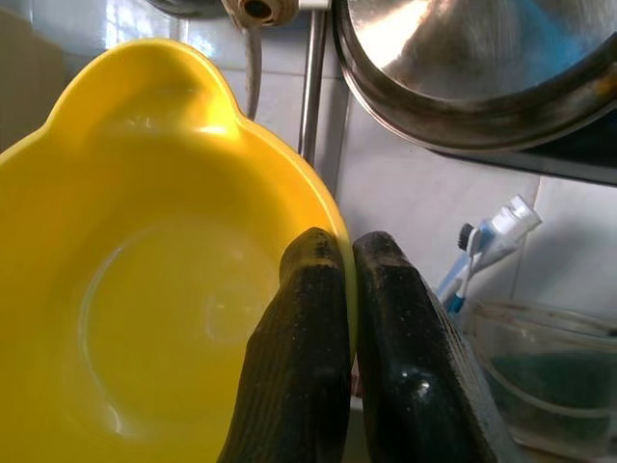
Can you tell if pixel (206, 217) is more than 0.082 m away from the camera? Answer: yes
